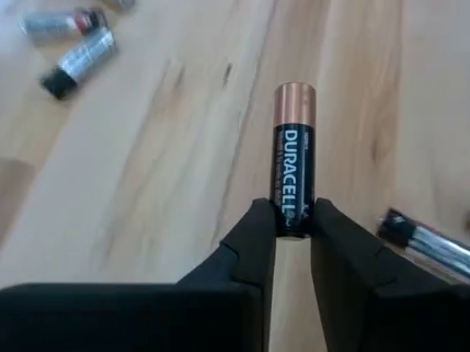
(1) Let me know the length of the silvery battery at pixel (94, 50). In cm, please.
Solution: About 4.9 cm.
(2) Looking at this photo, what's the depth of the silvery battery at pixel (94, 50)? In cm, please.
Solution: About 20.6 cm.
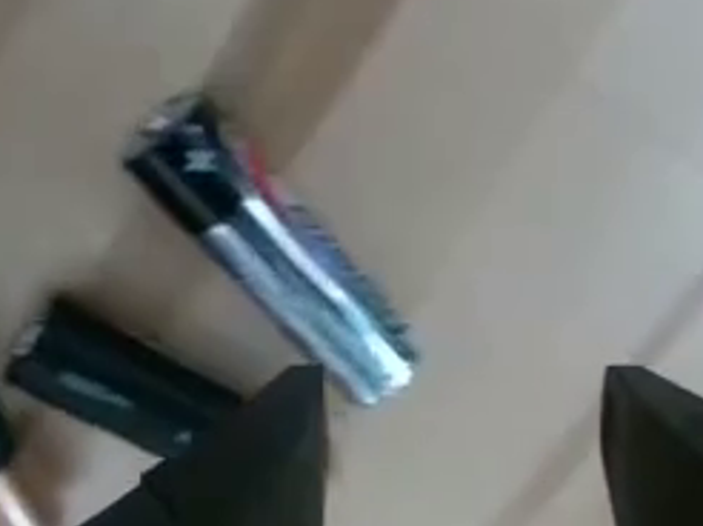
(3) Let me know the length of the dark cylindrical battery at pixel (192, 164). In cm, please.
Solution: About 5.9 cm.
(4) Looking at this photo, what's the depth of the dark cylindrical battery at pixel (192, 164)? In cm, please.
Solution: About 13.0 cm.
